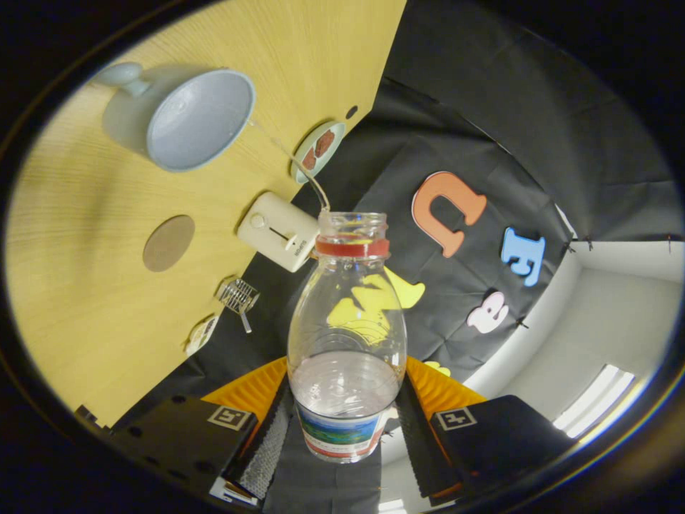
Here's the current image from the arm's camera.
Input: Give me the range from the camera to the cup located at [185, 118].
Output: 10.4 centimetres.
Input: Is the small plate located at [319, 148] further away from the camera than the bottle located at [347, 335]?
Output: Yes.
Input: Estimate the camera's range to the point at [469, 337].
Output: 99.3 centimetres.
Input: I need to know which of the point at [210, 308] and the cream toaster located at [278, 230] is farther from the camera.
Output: The point at [210, 308].
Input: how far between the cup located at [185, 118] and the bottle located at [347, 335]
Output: 18.6 centimetres.
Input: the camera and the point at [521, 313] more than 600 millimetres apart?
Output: Yes.
